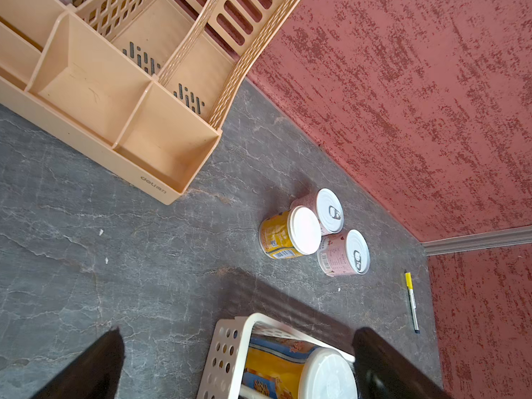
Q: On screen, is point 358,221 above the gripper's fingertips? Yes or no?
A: yes
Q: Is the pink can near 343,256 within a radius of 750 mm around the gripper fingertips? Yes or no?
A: yes
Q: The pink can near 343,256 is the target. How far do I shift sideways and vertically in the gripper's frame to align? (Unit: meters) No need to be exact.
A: 0.19 m right, then 0.18 m down
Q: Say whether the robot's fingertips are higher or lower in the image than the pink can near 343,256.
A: lower
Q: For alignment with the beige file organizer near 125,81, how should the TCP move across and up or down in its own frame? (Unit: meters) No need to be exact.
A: 0.11 m left, then 0.08 m up
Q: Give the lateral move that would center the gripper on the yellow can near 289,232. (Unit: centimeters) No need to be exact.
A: 7 cm right
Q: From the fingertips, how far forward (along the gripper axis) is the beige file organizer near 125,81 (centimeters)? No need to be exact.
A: approximately 21 cm
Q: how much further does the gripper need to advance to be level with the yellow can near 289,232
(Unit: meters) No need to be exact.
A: approximately 0.22 m
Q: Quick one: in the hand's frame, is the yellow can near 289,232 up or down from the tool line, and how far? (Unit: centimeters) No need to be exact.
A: 10 cm down
